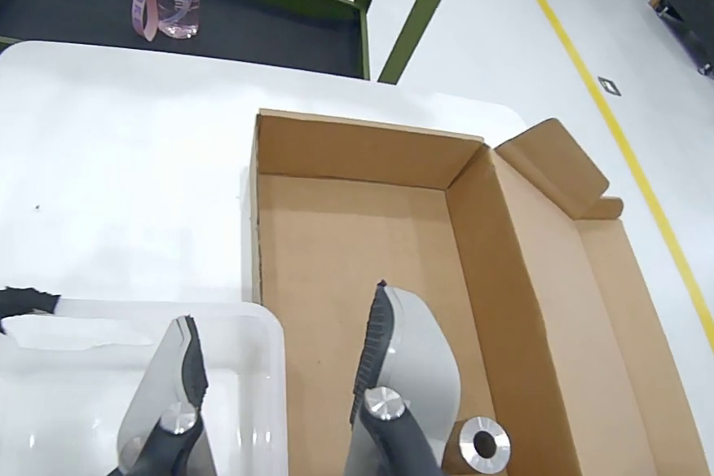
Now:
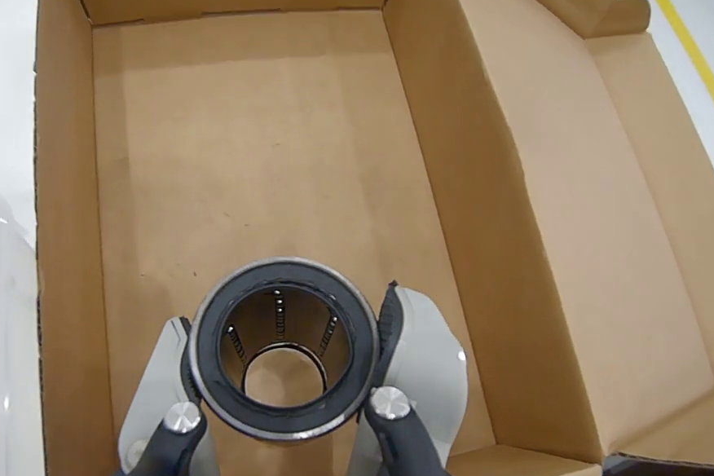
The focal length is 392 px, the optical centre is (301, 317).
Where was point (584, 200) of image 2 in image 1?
[578, 346]
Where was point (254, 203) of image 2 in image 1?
[359, 317]
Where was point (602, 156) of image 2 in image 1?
[587, 313]
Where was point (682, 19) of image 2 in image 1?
[643, 170]
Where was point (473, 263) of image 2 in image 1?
[505, 379]
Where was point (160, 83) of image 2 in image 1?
[298, 222]
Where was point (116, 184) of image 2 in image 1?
[266, 290]
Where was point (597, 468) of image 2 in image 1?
out of view
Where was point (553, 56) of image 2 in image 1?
[558, 241]
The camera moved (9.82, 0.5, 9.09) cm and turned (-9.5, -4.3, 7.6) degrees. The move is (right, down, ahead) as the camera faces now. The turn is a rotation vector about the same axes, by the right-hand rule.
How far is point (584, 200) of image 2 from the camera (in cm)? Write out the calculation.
Match in image 1: (578, 346)
Lens distortion: too large to triangulate
Depth ≈ 20.1 cm
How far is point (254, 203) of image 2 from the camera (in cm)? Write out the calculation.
Match in image 1: (359, 317)
Lens distortion: small
With the camera's turn undone = (359, 317) rotated by (9.5, 4.3, -7.6) degrees = (386, 241)
Shift in x = 386 − 254 = 132 px
Pixels from centre = 386 − 301 = 85 px
Depth = (focal length × move right − pixels from centre × move ahead) / shift = (392 × 9.82 − 85 × 9.09) / 132 = (3849.44 − 772.65) / 132 = 3076.79 / 132 = 23.3 cm
